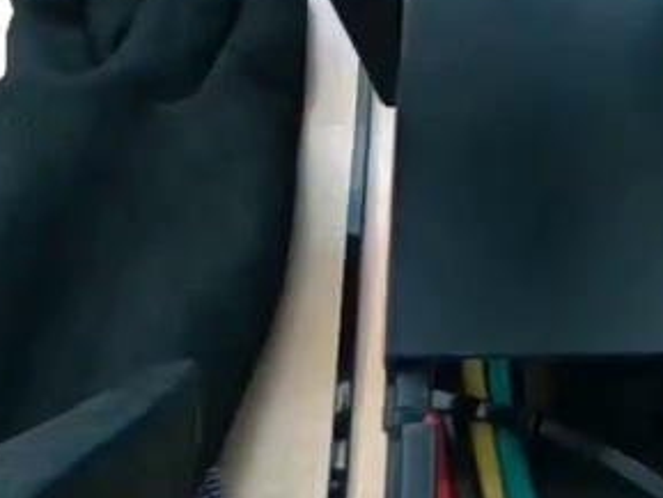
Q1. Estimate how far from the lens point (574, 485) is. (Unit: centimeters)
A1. 11.1 centimeters

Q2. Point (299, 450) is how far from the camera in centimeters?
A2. 13.9 centimeters

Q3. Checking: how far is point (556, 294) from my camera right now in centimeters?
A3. 8.9 centimeters

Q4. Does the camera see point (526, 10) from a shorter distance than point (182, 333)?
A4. yes

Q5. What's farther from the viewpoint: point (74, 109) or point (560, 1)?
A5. point (74, 109)

